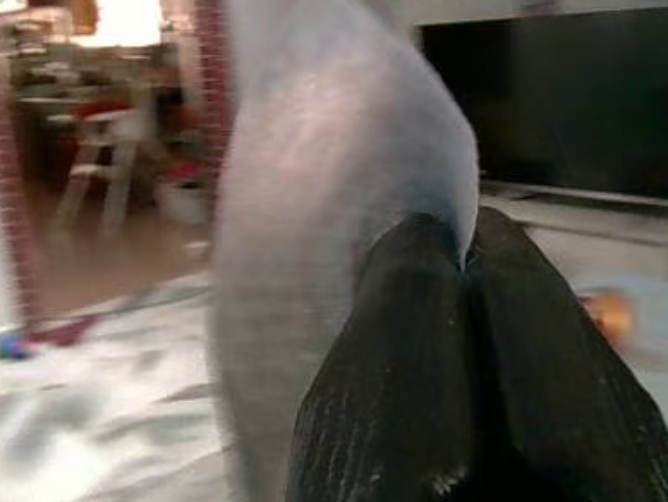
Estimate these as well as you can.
pixel (267, 208) camera depth - 10.9 centimeters
Euclidean pixel (255, 238)–pixel (428, 191) - 3.0 centimeters
pixel (428, 191) depth - 9.5 centimeters
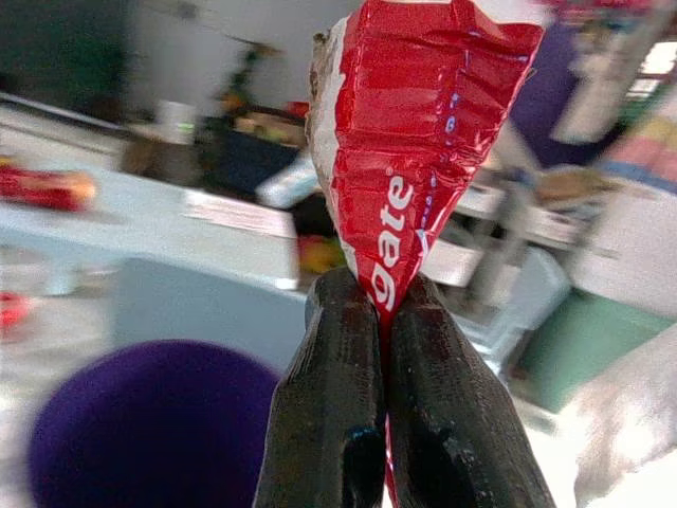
pixel (430, 85) camera depth - 7.9 centimeters
Euclidean pixel (351, 18)–pixel (403, 168) - 3.3 centimeters
pixel (351, 18) depth - 8.5 centimeters
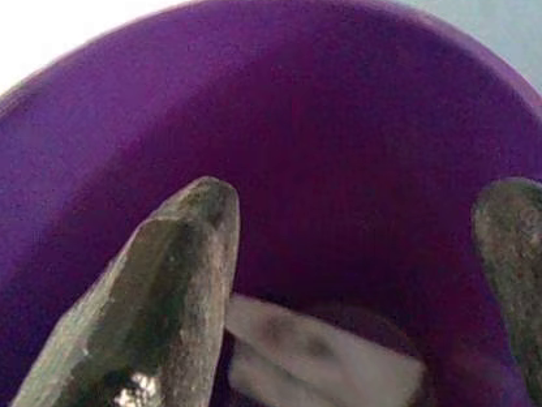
pixel (138, 63) camera depth - 27.3 centimeters
Euclidean pixel (527, 318)–pixel (348, 16) - 18.8 centimeters
pixel (533, 7) depth - 27.9 centimeters
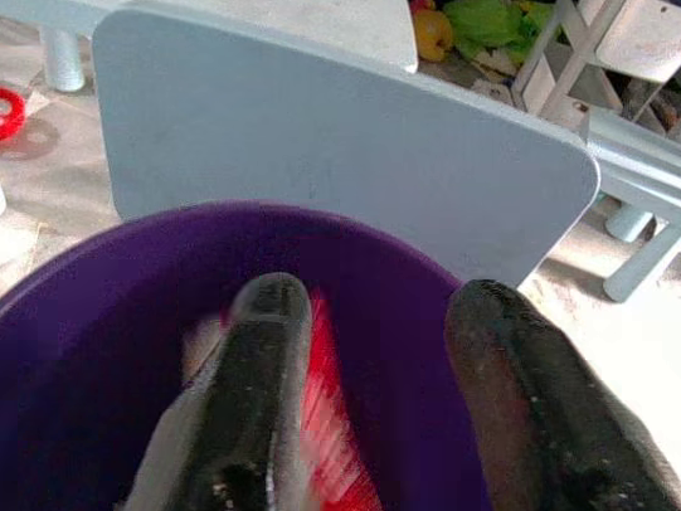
pixel (404, 171) camera depth - 38.9 centimeters
Euclidean pixel (306, 321)–pixel (305, 337) - 0.6 centimeters
pixel (306, 321) depth - 8.6 centimeters
